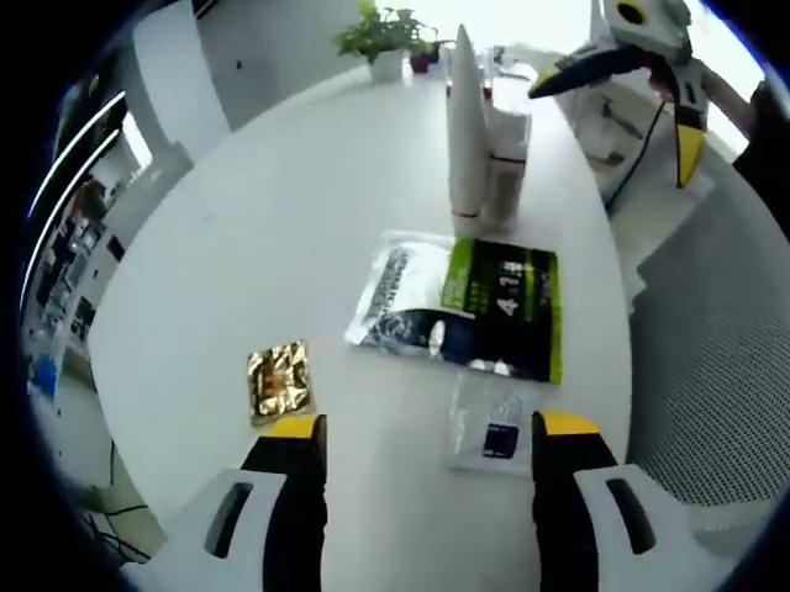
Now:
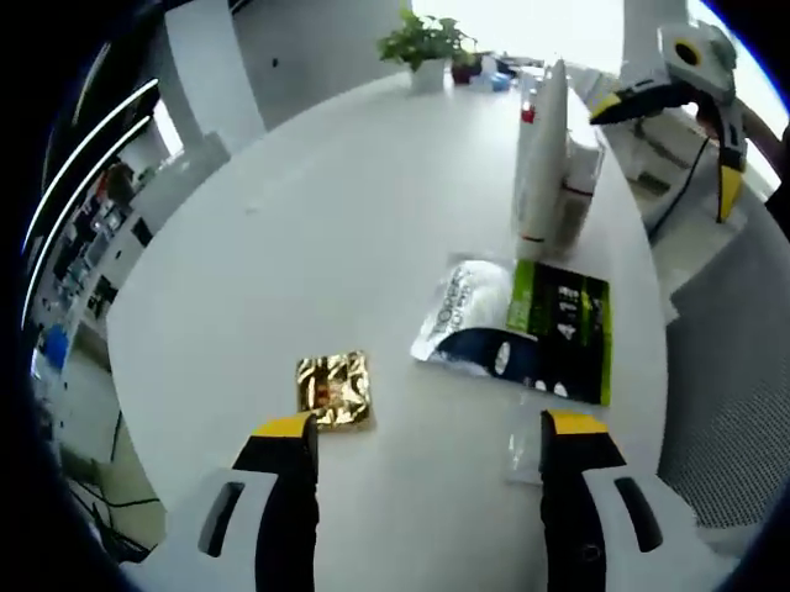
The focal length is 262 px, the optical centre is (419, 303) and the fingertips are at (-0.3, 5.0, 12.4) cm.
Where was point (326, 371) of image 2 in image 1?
[272, 362]
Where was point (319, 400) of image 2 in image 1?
[266, 390]
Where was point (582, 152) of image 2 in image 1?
[506, 118]
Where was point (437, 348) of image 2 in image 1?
[371, 331]
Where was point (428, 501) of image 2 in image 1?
[372, 486]
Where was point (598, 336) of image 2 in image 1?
[545, 310]
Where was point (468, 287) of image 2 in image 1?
[402, 270]
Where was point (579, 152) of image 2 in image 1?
[504, 118]
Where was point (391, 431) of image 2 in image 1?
[331, 416]
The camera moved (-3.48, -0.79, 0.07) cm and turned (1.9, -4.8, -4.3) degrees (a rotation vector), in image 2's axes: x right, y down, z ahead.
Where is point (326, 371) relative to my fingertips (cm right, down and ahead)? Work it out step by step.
Match in image 1: (272, 362)
Lens distortion: too large to triangulate
Depth by eye ≈ 19.5 cm
Right of the camera ≈ -7.4 cm
Down from the camera ≈ 5.5 cm
From the fingertips = (right, down, depth) − fingertips = (-7.4, 5.5, 19.5) − (-0.3, 5.0, 12.4) = (-7.1, 0.5, 7.1) cm
Between the fingers? no
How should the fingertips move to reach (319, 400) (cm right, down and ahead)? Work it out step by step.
Match in image 1: (266, 390)
Lens distortion: too large to triangulate
Depth by eye ≈ 18.2 cm
Right of the camera ≈ -7.8 cm
Down from the camera ≈ 7.5 cm
From the fingertips = (right, down, depth) − fingertips = (-7.8, 7.5, 18.2) − (-0.3, 5.0, 12.4) = (-7.5, 2.5, 5.8) cm
Between the fingers? no
